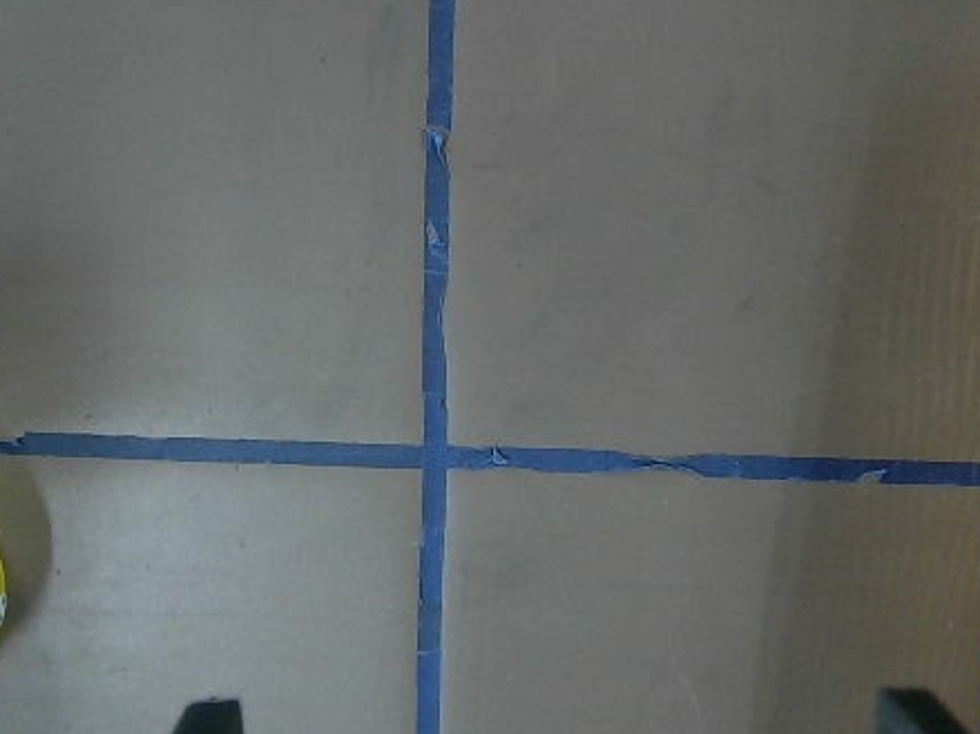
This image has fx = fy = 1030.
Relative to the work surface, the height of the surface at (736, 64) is 0.0cm.
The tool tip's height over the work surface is 26.5cm.
